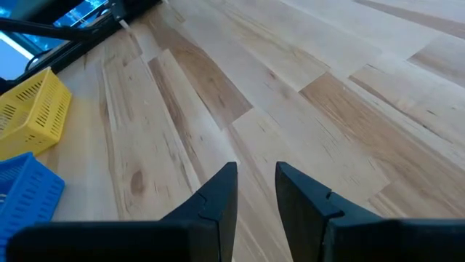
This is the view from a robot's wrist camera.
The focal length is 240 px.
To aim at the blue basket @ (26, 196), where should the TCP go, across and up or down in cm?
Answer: left 24.1 cm, down 10.2 cm
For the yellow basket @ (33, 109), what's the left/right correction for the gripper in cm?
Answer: left 31.3 cm
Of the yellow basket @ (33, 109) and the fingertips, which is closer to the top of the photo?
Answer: the yellow basket @ (33, 109)
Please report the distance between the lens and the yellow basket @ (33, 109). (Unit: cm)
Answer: ~34.7 cm
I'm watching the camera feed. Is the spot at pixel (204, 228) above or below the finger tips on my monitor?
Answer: below
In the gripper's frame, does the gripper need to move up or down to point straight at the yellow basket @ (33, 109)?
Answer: down
